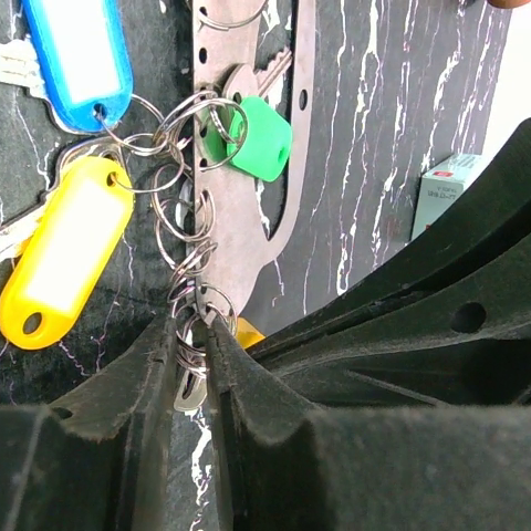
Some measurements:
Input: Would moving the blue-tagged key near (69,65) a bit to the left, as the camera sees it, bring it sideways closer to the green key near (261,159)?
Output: no
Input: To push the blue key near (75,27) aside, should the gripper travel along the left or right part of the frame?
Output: left
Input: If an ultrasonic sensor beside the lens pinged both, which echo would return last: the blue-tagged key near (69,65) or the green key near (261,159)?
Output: the green key
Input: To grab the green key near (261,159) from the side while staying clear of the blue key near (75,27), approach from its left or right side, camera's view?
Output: right
